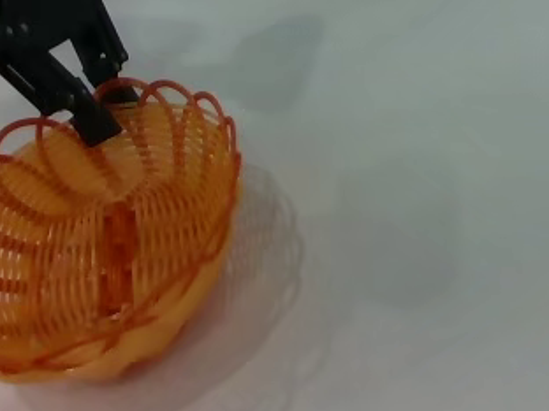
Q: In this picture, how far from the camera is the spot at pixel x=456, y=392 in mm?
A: 419 millimeters
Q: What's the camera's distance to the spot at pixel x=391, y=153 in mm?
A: 548 millimeters
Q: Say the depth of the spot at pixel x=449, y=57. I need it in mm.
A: 608 millimeters
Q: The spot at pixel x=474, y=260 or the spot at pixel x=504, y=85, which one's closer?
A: the spot at pixel x=474, y=260
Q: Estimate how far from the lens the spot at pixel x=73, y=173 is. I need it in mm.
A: 507 millimeters
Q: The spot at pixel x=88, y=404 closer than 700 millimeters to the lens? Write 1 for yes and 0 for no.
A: 1
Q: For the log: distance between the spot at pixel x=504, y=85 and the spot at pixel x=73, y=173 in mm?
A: 233 millimeters
